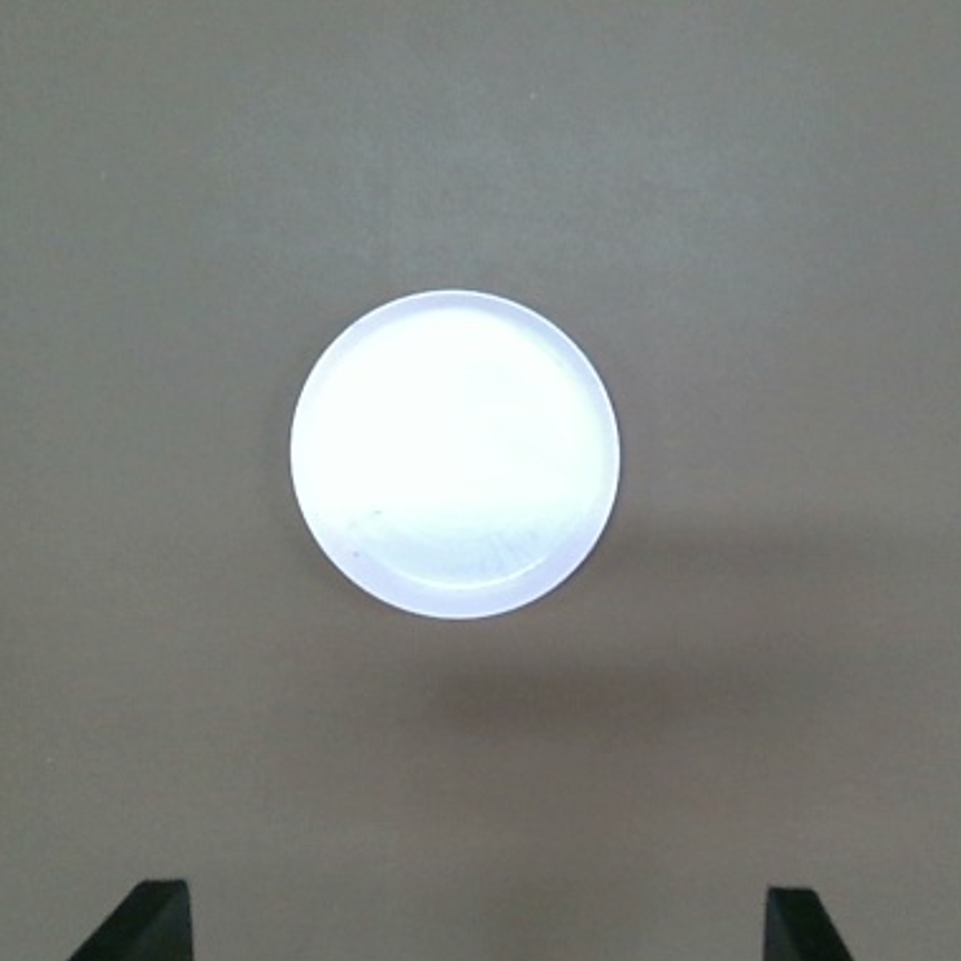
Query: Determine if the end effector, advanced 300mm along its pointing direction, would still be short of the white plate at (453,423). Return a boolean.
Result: true
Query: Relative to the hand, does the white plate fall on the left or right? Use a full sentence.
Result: The white plate is positioned to the gripper's left.
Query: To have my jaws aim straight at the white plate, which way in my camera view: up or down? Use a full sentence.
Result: To point straight at the white plate, the robot's hand shifts in its camera picture up.
